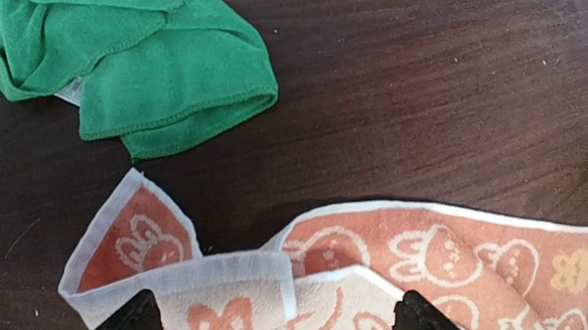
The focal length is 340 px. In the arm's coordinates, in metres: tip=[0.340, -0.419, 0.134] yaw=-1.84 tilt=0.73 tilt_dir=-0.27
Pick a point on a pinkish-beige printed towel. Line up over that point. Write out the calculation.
Pinkish-beige printed towel: at (307, 300)
Going straight down, the gripper lands at: (276, 285)
Error right in the image ≈ 0.020 m
Error up in the image ≈ -0.017 m
Image right, in the arm's axes = (cos(yaw), sin(yaw)) = (cos(-1.84), sin(-1.84)) = (-0.266, -0.964)
Image up, in the arm's axes = (-sin(yaw), cos(yaw)) = (0.964, -0.266)
Move = error right · image right + error up · image up = 0.020 · (-0.266, -0.964) + (-0.017) · (0.964, -0.266) = (-0.022, -0.015) m
New position = tip + move = (0.340, -0.419) + (-0.022, -0.015) = (0.318, -0.434) m
Length of the move = √((-0.022)² + (-0.015)²) = 0.027 m
Lined up before moving (within 0.02 m)? 0.027 ≥ 0.02, so no
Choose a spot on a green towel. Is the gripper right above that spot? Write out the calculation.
Green towel: at (175, 70)
Going straight down, the gripper lands at: (276, 285)
Error right in the image ≈ -0.073 m
Error up in the image ≈ 0.138 m
Image right, in the arm's axes = (cos(yaw), sin(yaw)) = (cos(-1.84), sin(-1.84)) = (-0.266, -0.964)
Image up, in the arm's axes = (-sin(yaw), cos(yaw)) = (0.964, -0.266)
Move = error right · image right + error up · image up = -0.073 · (-0.266, -0.964) + 0.138 · (0.964, -0.266) = (0.152, 0.034) m
New position = tip + move = (0.340, -0.419) + (0.152, 0.034) = (0.492, -0.385) m
Length of the move = √(0.152² + 0.034²) = 0.156 m
Lined up (within 0.02 m)? 0.156 ≥ 0.02, so no
